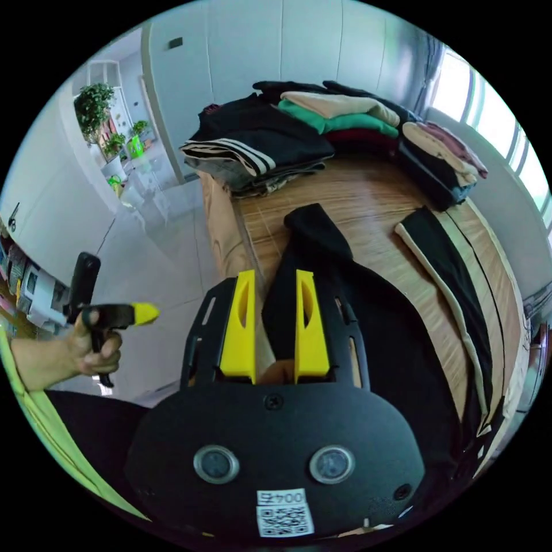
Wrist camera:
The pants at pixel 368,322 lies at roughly 8.7 in from the camera.
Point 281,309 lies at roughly 8.7 in from the camera.
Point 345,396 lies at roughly 1.8 in from the camera.
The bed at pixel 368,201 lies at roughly 14.1 in from the camera.
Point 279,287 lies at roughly 9.2 in from the camera.
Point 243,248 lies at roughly 11.1 in from the camera.
